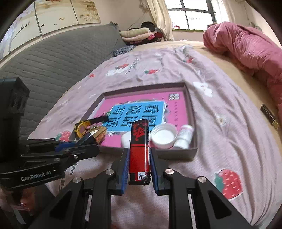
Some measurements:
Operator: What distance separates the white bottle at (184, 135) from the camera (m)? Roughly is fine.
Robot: Its depth is about 0.17m.
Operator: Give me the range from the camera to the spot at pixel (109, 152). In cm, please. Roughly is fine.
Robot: The depth is 22cm.
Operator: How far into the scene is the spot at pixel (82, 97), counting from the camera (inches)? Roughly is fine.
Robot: Somewhere near 19in.
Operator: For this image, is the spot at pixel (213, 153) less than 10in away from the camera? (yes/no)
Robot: Yes.
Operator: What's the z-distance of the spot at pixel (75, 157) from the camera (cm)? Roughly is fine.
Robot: I'd say 11cm.
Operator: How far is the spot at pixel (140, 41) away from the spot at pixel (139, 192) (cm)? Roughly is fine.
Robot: I'd say 198cm.
